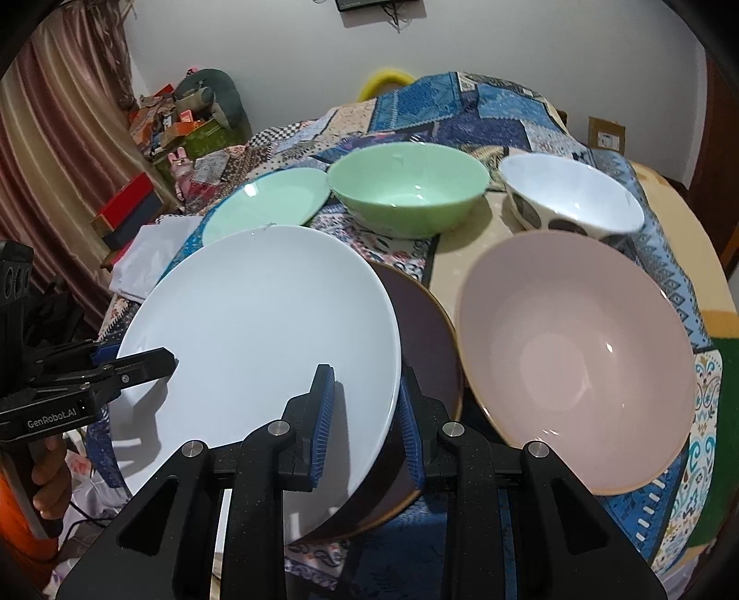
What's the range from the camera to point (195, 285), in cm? ~18.1 centimeters
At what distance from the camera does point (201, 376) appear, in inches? ~6.1 inches
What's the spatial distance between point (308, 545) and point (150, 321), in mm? ~181 millimeters
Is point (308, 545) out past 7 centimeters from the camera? yes
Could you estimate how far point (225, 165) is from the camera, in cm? ~88.8 centimeters
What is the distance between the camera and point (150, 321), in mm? ~169 millimeters
